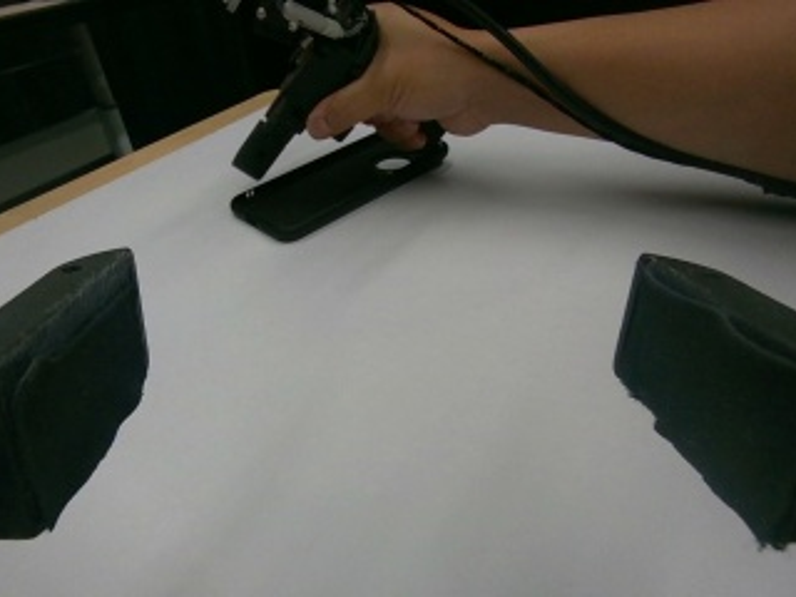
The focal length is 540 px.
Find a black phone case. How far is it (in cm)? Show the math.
Location: (334, 187)
Endpoints: (251, 225), (438, 132)
Apparent size = √((438 - 251)² + (225 - 132)²) = 209 px
Actual size ≈ 14.6 cm
Distance = focal length × actual size / apparent size = 540 × 14.6 / 209 = 37.7 cm
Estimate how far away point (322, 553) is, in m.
0.185
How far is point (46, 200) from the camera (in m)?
0.523
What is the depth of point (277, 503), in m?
0.203
